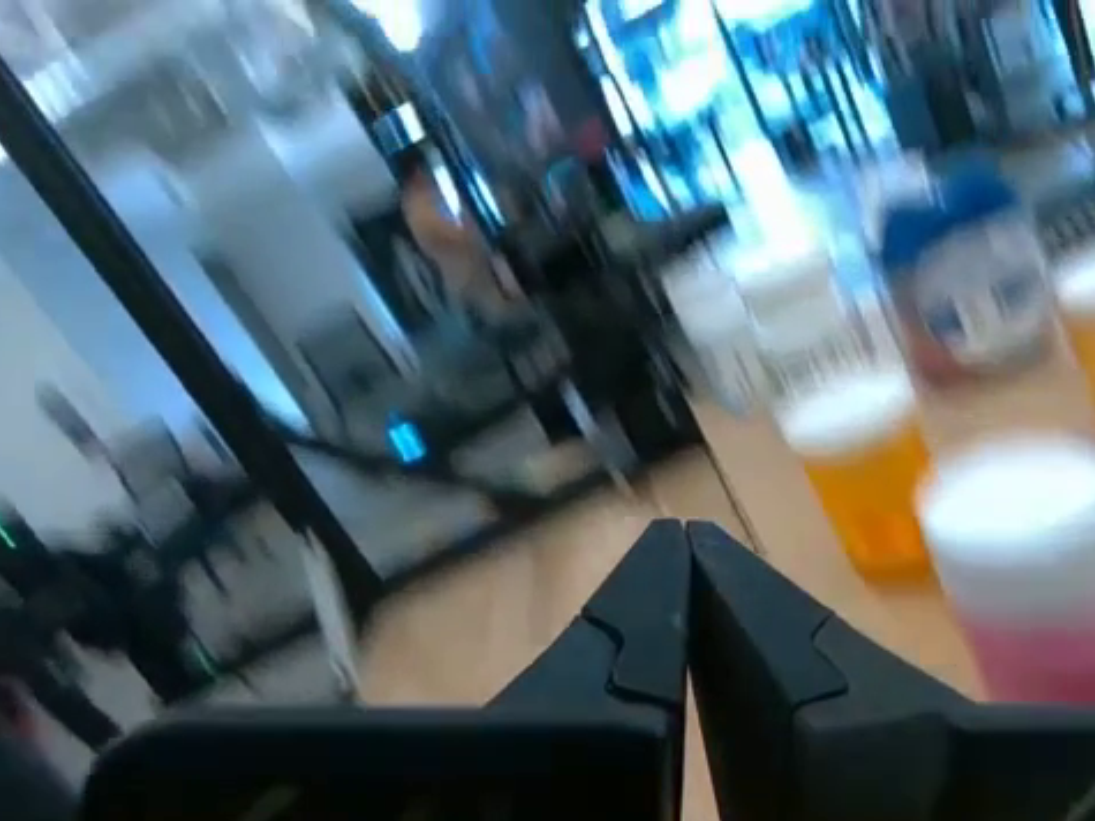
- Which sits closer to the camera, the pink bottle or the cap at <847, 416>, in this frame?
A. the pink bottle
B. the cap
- A
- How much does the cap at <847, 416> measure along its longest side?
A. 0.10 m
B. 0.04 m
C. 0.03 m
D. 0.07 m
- B
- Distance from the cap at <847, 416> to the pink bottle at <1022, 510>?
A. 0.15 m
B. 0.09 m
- B
